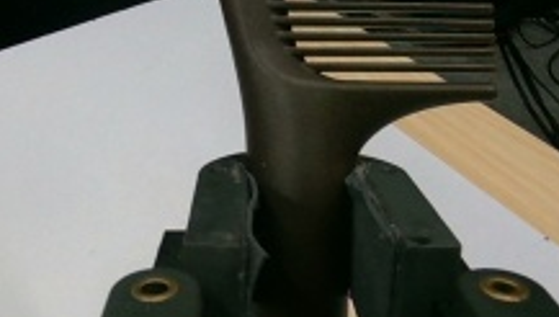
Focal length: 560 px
Prompt: Could you estimate how far the dark comb at (351, 16) is from the camera, in cm?
Response: 9.6 centimeters

Prompt: Could you estimate how far the surface at (1, 114) is from the camera, in cm?
Response: 42.0 centimeters

Prompt: Could you estimate how far the surface at (444, 52) is from the camera, in cm?
Response: 9.8 centimeters

Prompt: Could you estimate how far the surface at (173, 45) is from the camera, in cm?
Response: 49.5 centimeters

